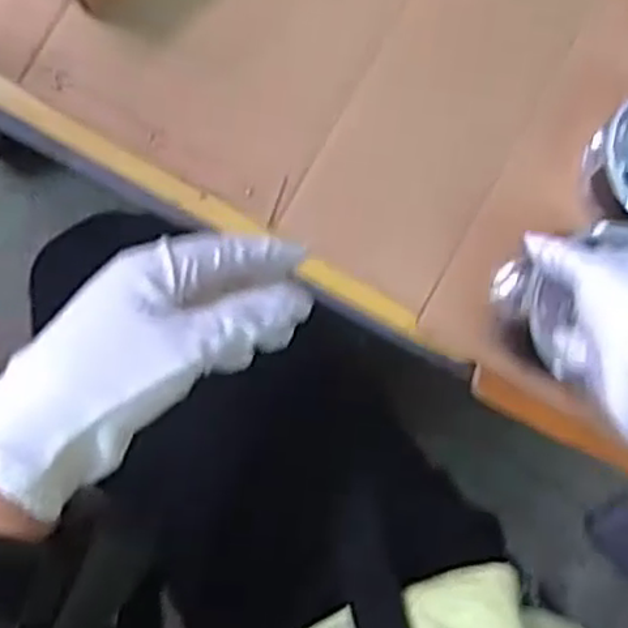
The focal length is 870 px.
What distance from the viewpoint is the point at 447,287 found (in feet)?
2.049

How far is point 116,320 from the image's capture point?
0.345 metres

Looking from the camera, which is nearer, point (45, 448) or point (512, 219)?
point (45, 448)

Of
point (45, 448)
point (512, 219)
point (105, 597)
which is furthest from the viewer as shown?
point (512, 219)

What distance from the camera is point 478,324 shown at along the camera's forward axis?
2.047 ft

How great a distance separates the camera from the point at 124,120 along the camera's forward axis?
629 millimetres

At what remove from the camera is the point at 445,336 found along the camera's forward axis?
0.628 meters

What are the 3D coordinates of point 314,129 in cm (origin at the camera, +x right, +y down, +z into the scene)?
(0.1, -13.6, 62.8)

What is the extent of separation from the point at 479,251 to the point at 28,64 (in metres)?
0.353

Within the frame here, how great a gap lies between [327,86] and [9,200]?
0.344 m

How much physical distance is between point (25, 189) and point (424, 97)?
388 mm

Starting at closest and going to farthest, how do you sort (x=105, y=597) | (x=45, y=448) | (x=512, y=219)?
(x=45, y=448)
(x=105, y=597)
(x=512, y=219)

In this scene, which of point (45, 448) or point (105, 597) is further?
point (105, 597)

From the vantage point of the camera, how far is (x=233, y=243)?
38.8cm

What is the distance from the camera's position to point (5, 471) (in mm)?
323

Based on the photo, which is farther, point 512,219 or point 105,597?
point 512,219

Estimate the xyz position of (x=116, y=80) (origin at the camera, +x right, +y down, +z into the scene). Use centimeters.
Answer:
(-13.9, -16.8, 62.4)

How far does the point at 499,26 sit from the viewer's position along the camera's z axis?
0.616 m

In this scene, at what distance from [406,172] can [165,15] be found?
0.680ft

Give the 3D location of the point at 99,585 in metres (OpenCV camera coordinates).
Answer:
(-0.088, 0.113, 0.379)

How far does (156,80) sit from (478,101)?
235 millimetres

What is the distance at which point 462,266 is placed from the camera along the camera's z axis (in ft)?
2.045

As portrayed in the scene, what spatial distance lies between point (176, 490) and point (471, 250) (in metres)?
0.269
